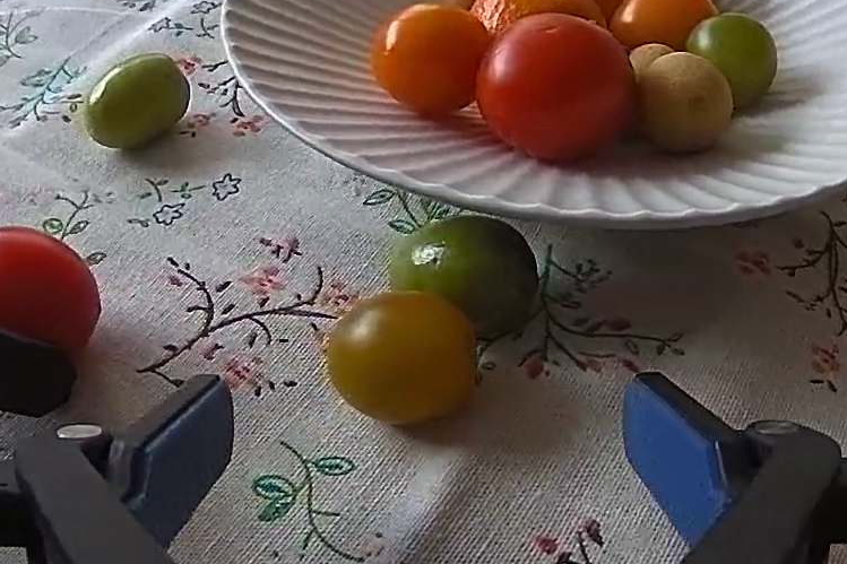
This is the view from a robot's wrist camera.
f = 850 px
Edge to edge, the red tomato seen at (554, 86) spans 3.7 centimetres.
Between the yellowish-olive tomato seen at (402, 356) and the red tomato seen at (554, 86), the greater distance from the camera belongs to the red tomato.
